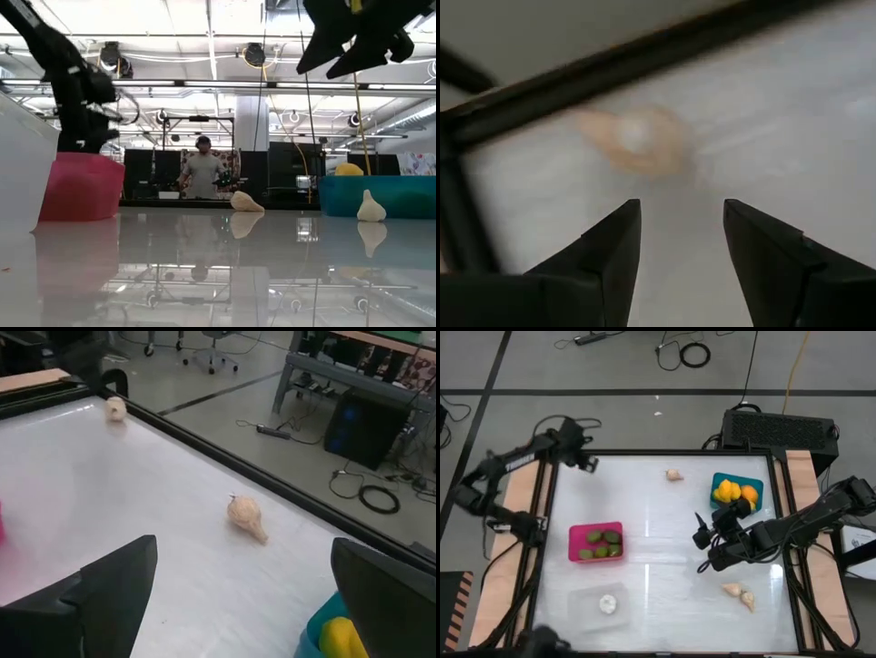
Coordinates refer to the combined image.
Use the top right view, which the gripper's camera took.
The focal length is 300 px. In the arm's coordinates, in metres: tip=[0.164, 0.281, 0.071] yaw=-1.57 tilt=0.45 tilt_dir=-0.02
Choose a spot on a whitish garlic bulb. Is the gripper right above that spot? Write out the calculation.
Whitish garlic bulb: at (635, 141)
Spot straight below the gripper: (672, 209)
Offset right in the image ~ -0.023 m
Offset up in the image ~ 0.042 m
Image right, in the arm's axes = (cos(yaw), sin(yaw)) = (cos(-1.57), sin(-1.57)) = (0.001, -1.000)
Image up, in the arm's axes = (-sin(yaw), cos(yaw)) = (1.000, 0.001)
Move = offset right * image right + offset up * image up = -0.023 * (0.001, -1.000) + 0.042 * (1.000, 0.001) = (0.042, 0.023) m
Target = tip + move = (0.164, 0.281) + (0.042, 0.023) = (0.206, 0.304) m
Distance to move = sqrt(0.042**2 + 0.023**2) = 0.048 m
Lined up (within 0.02 m)? 0.048 >= 0.02, so no
